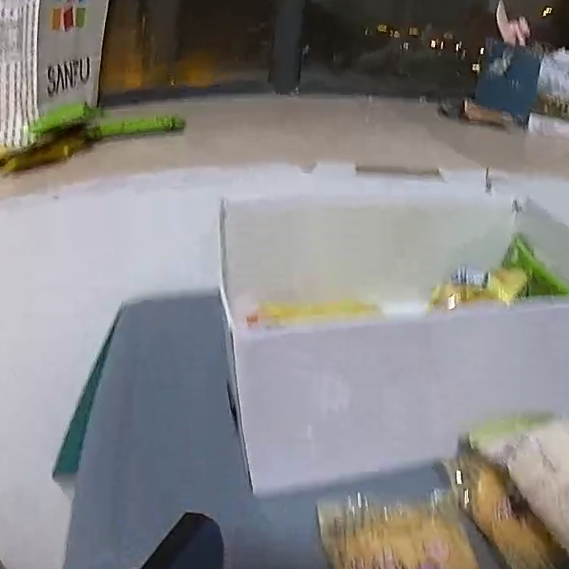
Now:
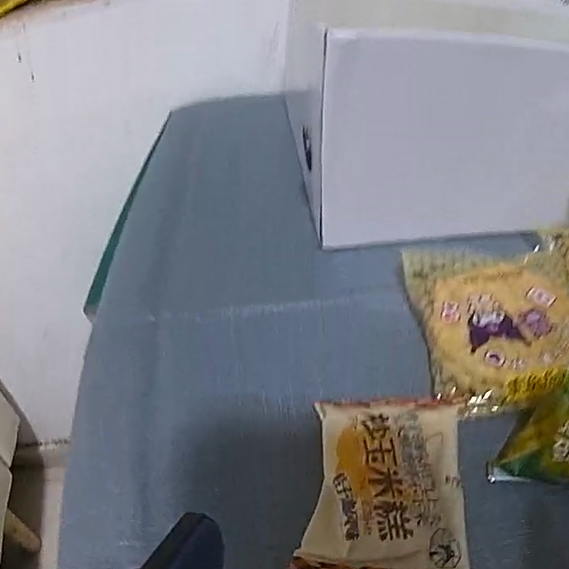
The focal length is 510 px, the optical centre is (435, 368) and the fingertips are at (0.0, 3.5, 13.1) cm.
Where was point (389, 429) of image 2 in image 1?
out of view
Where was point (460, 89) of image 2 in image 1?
[357, 368]
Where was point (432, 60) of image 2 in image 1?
[328, 349]
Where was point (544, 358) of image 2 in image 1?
out of view
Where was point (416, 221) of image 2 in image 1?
[336, 460]
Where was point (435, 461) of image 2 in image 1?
out of view
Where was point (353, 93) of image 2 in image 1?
[262, 380]
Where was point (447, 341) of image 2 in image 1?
out of view
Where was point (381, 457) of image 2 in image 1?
out of view
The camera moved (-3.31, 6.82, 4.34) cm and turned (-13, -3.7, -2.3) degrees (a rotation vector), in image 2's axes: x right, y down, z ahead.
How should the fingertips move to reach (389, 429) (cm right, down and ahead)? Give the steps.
Match in image 1: out of view, so can't triangulate
Estimated depth ≈ 17.6 cm
Right of the camera = (x - centre x) * depth / focal length = (389 - 435) * 17.6 / 510 = -1.6 cm
Down from the camera = (y - centre y) * depth / focal length = (429 - 368) * 17.6 / 510 = 2.1 cm
Offset = (right, down, depth) - fingertips = (-1.6, 2.1, 17.6) - (0.0, 3.5, 13.1) = (-1.6, -1.4, 4.5) cm
Would closing now pinch that exact spot? no
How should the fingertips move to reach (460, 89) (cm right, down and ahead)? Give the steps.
Match in image 1: (357, 368)
Lens distortion: too large to triangulate
Estimated depth ≈ 21.0 cm
Right of the camera ≈ 1.1 cm
Down from the camera ≈ -12.9 cm
Offset = (right, down, depth) - fingertips = (1.1, -12.9, 21.0) - (0.0, 3.5, 13.1) = (1.1, -16.4, 7.9) cm
Would closing now pinch that exact spot? no
